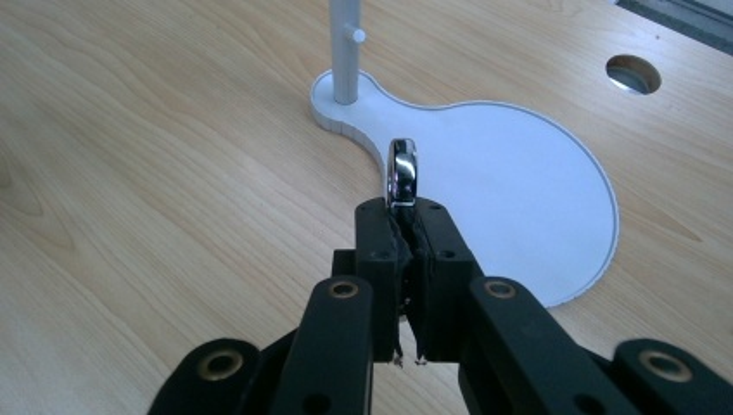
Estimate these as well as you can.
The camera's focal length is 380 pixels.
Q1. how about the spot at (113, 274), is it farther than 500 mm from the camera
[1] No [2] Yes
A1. [1]

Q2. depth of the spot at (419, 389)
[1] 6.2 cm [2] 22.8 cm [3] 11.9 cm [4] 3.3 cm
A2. [2]

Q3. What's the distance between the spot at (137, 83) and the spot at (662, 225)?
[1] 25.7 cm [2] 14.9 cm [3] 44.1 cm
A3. [3]

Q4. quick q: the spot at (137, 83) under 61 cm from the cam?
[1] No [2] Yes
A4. [2]

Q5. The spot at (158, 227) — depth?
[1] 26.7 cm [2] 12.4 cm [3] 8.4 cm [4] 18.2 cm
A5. [1]

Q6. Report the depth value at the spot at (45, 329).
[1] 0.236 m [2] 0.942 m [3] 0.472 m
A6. [1]

